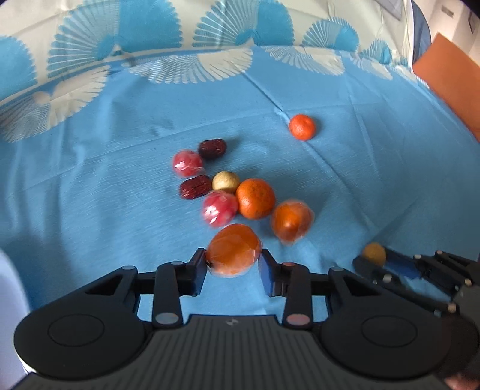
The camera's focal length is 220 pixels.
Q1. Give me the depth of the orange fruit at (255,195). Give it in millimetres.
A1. 193mm

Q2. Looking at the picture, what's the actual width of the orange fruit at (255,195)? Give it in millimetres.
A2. 34mm

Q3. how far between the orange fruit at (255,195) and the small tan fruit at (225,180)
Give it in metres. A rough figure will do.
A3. 0.03m

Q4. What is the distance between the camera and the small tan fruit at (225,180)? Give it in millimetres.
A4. 206mm

